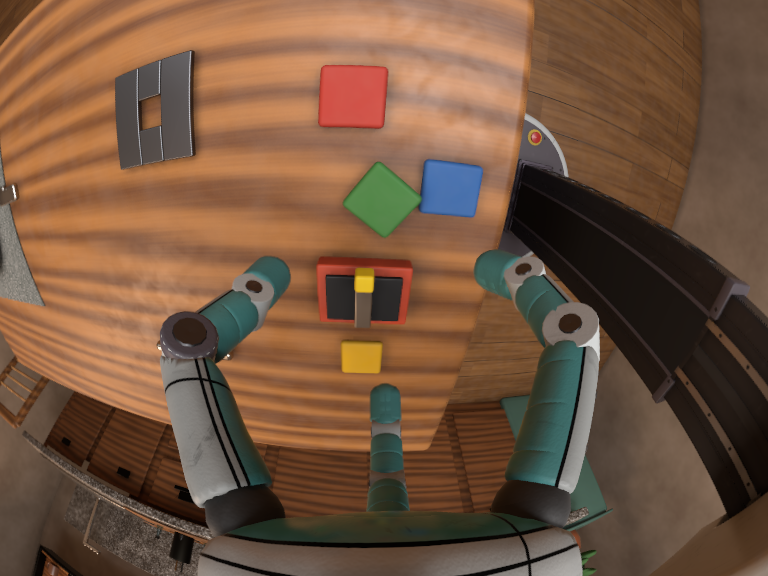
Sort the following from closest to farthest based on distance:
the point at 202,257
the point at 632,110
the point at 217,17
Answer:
1. the point at 217,17
2. the point at 202,257
3. the point at 632,110

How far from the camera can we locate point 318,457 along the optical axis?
1303mm

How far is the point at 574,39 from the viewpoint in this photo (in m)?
0.648

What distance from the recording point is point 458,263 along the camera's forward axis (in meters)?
0.321

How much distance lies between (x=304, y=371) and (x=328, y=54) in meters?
0.396

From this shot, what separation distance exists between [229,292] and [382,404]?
0.294 ft

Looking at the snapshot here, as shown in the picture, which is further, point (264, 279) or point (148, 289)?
point (148, 289)

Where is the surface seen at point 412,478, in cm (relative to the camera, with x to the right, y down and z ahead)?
(14.3, 95.3, 124.1)

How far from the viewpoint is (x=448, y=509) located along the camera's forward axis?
109.3 cm

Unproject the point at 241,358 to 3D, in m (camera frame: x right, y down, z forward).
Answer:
(-0.212, 0.105, 0.390)

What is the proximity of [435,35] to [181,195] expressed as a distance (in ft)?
1.003

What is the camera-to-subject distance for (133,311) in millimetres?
338

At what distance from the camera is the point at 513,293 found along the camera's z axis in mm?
86

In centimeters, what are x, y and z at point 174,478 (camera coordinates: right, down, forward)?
(-109.2, 99.3, 101.1)

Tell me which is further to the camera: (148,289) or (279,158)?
(148,289)

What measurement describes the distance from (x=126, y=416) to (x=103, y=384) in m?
1.354

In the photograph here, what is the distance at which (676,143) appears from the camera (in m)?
0.816

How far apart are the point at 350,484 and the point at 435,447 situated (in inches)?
19.58

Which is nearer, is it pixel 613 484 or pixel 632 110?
pixel 632 110

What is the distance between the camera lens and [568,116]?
2.719ft

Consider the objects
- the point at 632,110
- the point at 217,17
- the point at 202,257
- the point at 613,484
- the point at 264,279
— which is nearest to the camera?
the point at 264,279

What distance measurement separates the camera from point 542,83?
0.768 m

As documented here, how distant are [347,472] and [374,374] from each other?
1164mm
